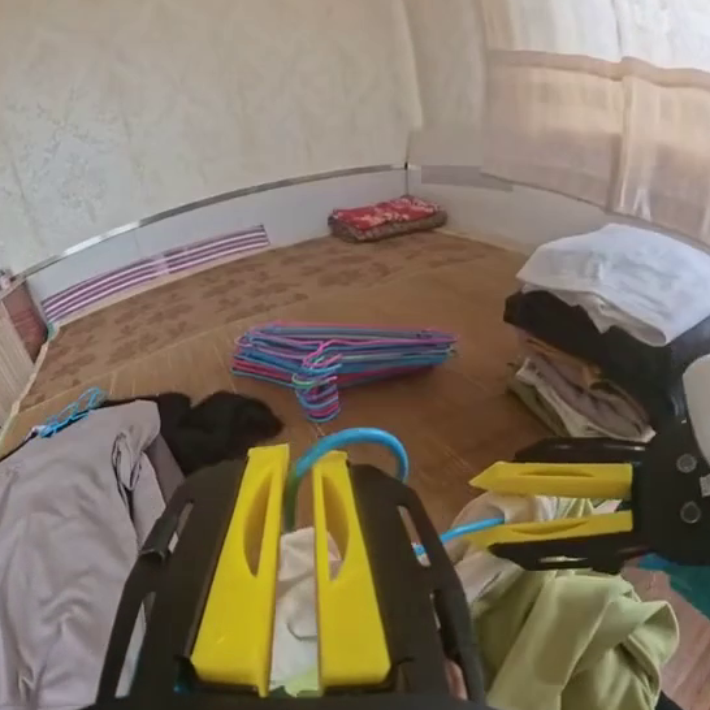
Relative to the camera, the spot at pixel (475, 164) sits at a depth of 177.7 cm.
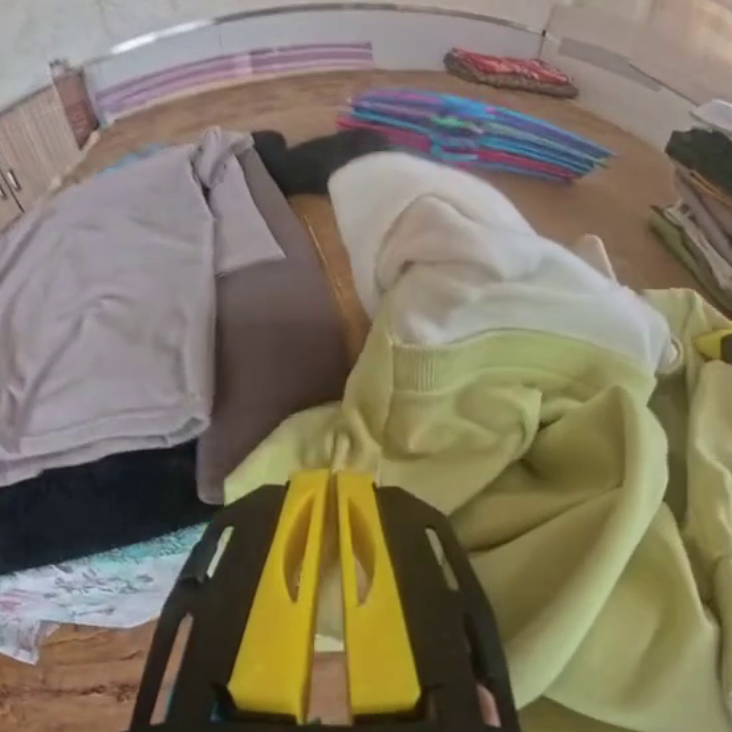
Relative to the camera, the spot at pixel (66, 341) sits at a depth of 25.7 cm.
